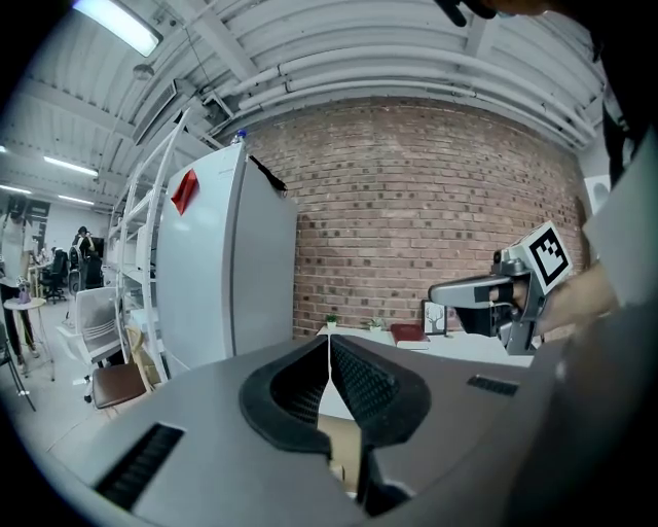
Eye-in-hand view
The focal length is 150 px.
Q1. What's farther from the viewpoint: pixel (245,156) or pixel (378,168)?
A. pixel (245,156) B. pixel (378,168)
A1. B.

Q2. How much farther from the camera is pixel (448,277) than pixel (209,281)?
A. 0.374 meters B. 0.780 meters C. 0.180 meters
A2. A.

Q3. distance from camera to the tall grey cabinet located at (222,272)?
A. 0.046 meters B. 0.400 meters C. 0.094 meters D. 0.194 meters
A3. B.

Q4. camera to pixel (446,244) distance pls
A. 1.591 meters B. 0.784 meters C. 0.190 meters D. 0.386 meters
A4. B.

